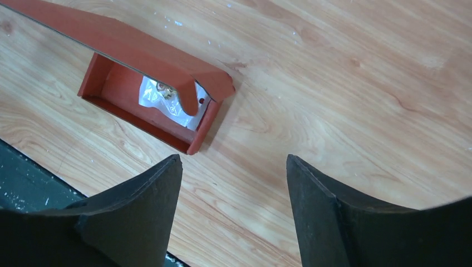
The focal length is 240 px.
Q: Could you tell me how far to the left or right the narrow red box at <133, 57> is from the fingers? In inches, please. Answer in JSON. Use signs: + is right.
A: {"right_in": -1.9}
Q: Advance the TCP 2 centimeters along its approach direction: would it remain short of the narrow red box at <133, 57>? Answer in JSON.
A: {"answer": true}
